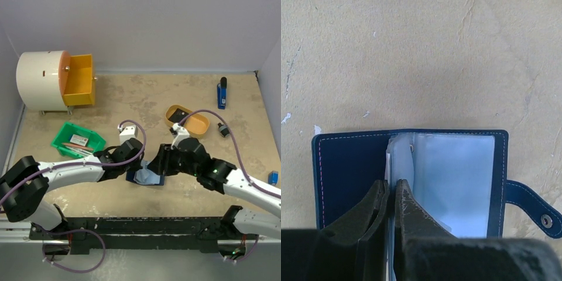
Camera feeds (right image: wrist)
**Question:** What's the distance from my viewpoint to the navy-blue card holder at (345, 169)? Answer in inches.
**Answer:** 6.2

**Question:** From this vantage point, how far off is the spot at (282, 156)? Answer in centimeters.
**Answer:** 16.8

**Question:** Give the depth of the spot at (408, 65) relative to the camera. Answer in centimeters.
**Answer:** 19.5

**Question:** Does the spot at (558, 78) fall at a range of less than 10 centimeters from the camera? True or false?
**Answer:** false

